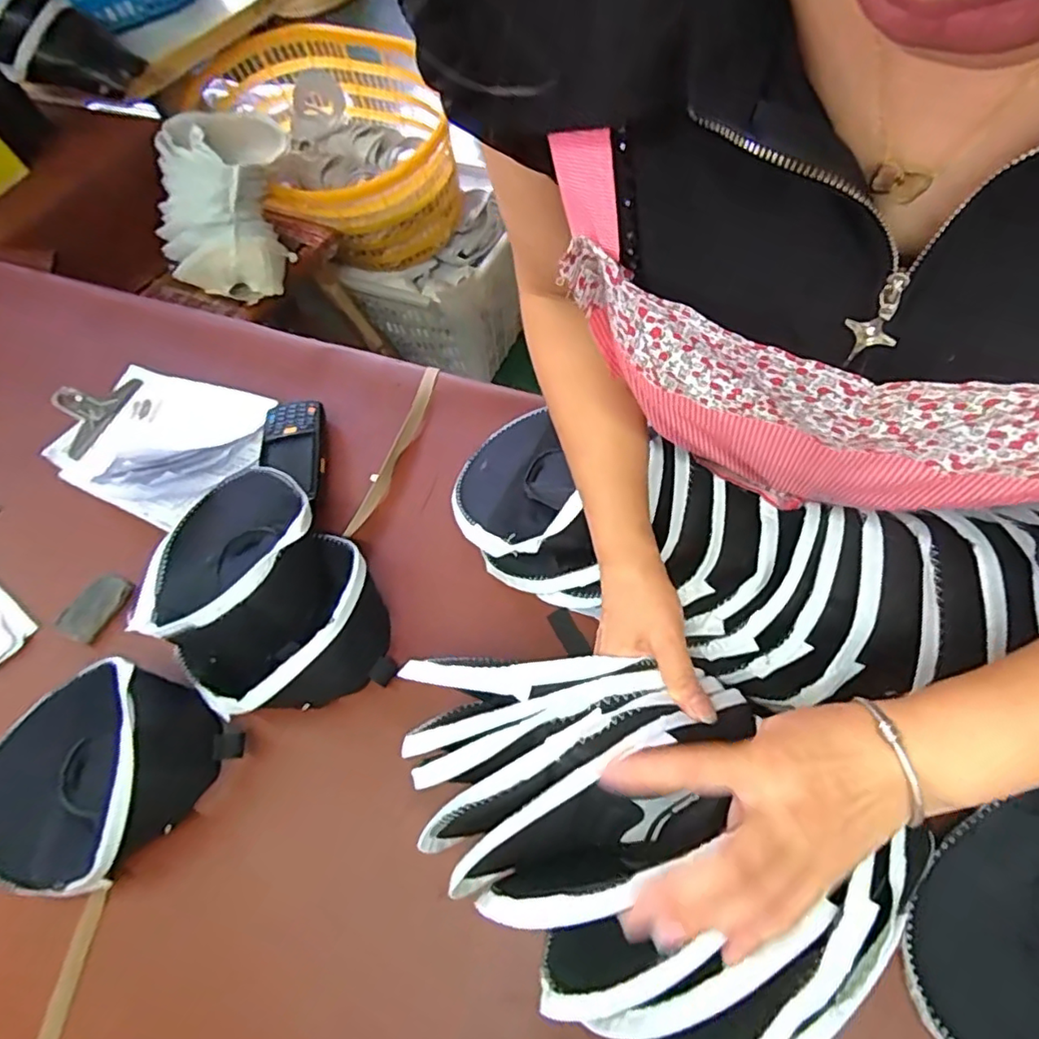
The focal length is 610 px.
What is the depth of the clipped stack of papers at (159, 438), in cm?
71.7
